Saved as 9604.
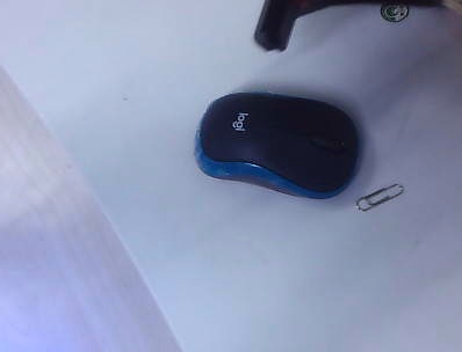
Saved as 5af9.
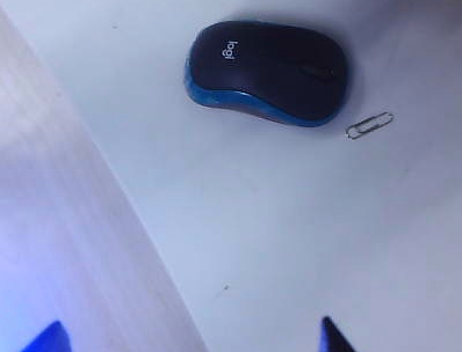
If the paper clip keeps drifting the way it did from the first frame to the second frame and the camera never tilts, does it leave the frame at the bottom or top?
Top.
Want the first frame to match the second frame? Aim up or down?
Down.
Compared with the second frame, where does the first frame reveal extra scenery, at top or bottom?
Top.
